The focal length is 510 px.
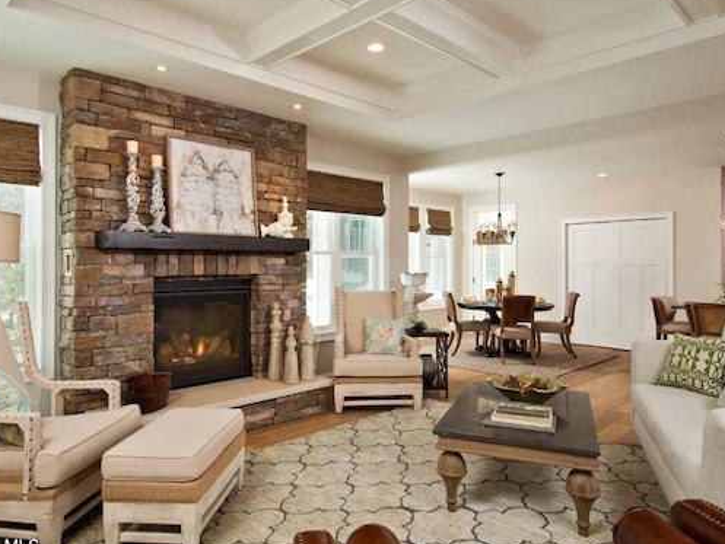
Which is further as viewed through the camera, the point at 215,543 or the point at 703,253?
the point at 703,253

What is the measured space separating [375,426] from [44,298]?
2491 millimetres

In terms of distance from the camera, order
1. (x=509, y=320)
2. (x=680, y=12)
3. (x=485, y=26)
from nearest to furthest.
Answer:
(x=680, y=12)
(x=485, y=26)
(x=509, y=320)

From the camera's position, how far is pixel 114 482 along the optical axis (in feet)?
6.90

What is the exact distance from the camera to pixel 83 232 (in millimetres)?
3316

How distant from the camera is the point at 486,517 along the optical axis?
2451 millimetres

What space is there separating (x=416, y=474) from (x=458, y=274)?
659 centimetres

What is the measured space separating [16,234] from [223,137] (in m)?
1.87

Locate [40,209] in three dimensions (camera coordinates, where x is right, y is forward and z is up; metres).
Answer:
(-2.19, 3.42, 0.43)

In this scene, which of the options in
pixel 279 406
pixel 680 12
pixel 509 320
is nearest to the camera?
pixel 680 12

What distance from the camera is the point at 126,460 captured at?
2.10 meters

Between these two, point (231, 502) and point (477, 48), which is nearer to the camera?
point (231, 502)

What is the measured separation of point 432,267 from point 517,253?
1.43 m

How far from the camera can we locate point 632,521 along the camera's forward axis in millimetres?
1019

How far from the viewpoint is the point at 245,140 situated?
423 centimetres

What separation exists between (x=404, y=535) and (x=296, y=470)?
92 centimetres

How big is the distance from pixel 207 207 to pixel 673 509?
3.52 m

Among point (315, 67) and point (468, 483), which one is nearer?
point (468, 483)

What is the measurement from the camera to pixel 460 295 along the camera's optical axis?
9266mm

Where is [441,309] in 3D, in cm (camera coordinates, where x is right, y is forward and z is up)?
(134, 870, -65)

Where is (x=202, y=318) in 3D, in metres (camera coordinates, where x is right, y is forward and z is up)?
(-1.32, 4.16, -0.38)

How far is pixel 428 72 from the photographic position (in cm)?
394

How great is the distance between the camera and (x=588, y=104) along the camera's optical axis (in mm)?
4091
